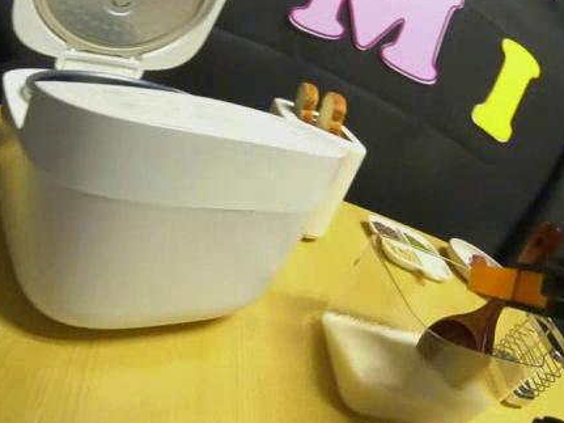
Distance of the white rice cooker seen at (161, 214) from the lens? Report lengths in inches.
9.0 inches
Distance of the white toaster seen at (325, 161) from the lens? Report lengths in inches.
11.2 inches
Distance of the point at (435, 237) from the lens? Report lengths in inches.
38.9 inches
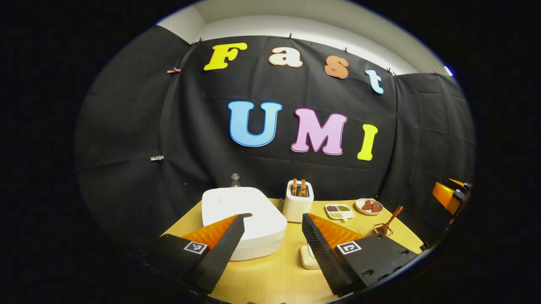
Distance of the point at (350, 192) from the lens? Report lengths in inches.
31.3 inches
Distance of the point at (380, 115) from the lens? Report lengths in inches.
28.9 inches
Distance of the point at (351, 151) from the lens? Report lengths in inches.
30.0 inches
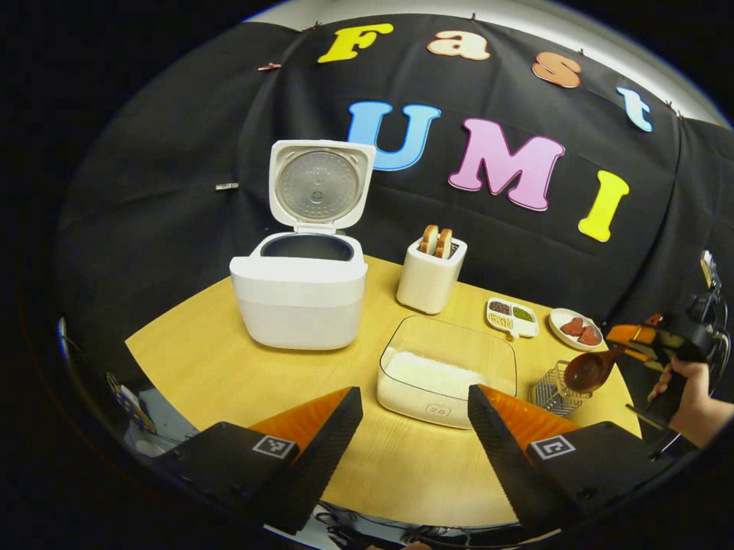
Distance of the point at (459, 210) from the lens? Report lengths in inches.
28.0 inches
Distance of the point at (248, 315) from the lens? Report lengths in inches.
14.6 inches
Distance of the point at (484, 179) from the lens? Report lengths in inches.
25.4 inches
